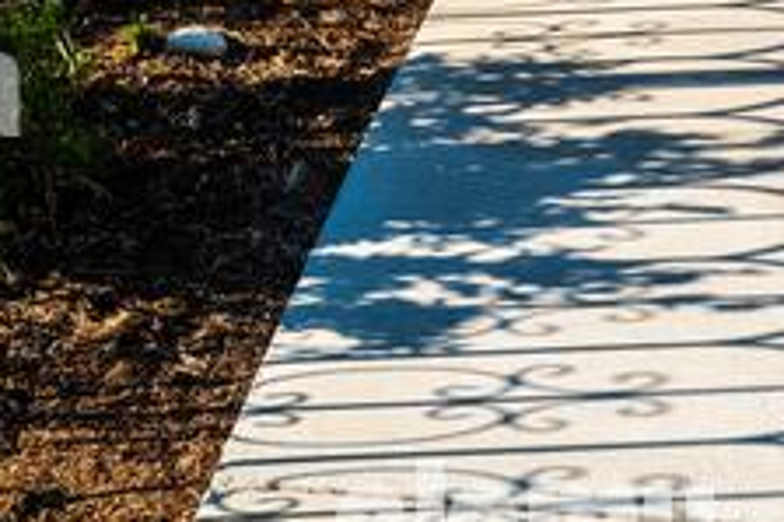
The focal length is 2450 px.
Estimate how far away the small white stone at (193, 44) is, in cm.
758.2
